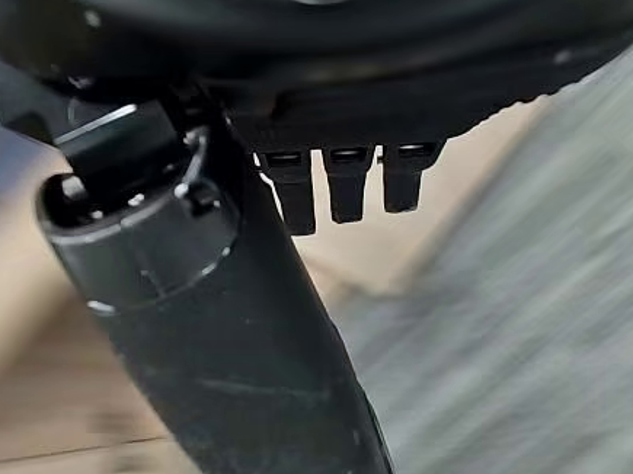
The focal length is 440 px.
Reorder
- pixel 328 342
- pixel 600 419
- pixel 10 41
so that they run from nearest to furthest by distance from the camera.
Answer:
pixel 10 41 < pixel 328 342 < pixel 600 419

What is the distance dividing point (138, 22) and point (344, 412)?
0.06 meters

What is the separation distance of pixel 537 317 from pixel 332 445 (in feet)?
1.86

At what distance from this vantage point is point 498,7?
0.155ft

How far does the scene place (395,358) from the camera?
619 mm

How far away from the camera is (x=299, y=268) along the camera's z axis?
71 mm

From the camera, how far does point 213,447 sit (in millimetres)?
71

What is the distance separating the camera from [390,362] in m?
0.62

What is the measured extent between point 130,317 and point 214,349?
0.01 meters

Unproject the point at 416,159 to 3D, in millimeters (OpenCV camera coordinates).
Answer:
(27, -21, 125)

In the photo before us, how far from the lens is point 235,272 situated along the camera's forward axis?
62 millimetres

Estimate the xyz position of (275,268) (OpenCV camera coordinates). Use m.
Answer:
(-0.006, 0.005, 0.065)

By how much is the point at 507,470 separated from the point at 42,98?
2.039 feet

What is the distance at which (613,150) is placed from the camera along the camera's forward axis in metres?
0.59

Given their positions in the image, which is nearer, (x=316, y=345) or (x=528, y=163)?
(x=316, y=345)

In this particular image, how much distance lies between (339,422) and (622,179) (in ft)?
2.08

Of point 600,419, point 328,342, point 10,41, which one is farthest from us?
point 600,419

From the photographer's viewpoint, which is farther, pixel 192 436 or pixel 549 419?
pixel 549 419

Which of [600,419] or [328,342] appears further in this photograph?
[600,419]

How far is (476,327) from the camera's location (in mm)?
589

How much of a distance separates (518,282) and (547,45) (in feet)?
1.92

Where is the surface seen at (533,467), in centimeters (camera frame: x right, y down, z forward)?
(25.6, 27.5, 52.2)

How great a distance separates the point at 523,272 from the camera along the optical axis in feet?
1.92
